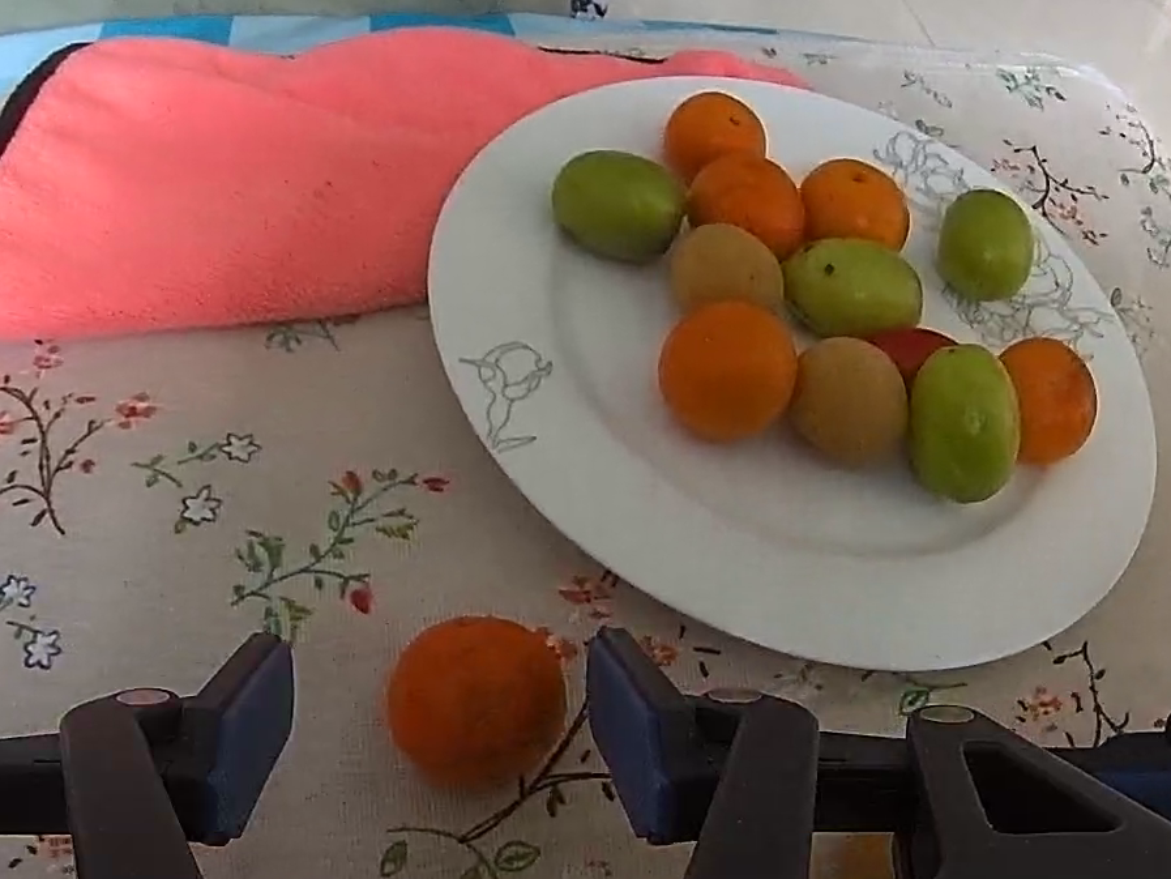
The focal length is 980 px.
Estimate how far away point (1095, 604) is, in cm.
18.6
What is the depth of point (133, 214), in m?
0.241
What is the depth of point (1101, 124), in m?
0.339
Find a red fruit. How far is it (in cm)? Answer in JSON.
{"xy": [906, 345], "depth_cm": 22.3}
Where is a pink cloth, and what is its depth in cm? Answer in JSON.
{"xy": [174, 186], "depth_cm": 24.7}
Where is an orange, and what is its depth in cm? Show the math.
Position in the image: (725, 368)
Opposite edges: (658, 371), (796, 371)
Apparent span = 796 − 658 = 138 px
Physical span ≈ 3.1 cm
Distance = focal length × physical span / apparent span = 980 × 3.1 / 138 = 22.0 cm
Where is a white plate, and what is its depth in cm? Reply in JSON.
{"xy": [790, 551], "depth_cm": 19.9}
